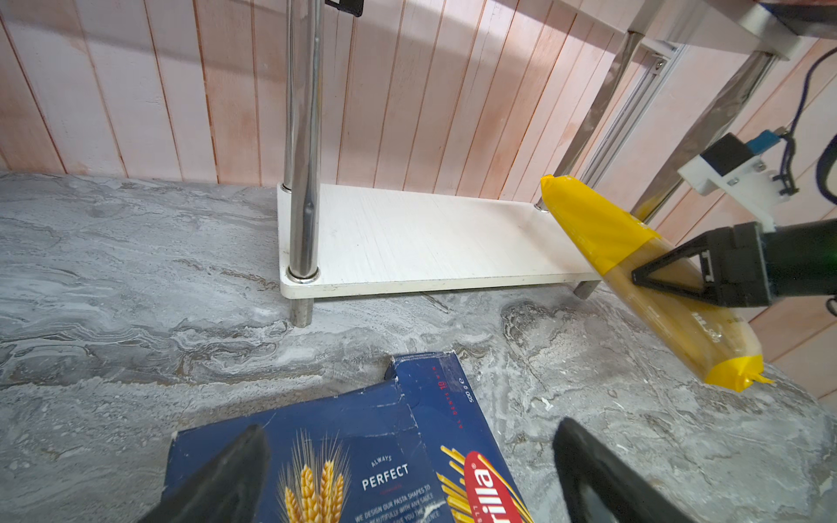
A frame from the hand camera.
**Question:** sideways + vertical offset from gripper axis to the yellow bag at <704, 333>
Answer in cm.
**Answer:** Right 27.4 centimeters, down 8.5 centimeters.

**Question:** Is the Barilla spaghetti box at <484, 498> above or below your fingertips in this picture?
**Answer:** Below.

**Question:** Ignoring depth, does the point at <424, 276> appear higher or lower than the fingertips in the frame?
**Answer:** Higher.

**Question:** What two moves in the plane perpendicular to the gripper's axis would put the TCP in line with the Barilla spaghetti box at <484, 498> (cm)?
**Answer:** Right 4.9 centimeters, down 13.1 centimeters.

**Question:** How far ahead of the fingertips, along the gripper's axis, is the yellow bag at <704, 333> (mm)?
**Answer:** 155 millimeters.

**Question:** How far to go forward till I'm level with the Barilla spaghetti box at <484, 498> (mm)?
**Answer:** 48 millimeters.

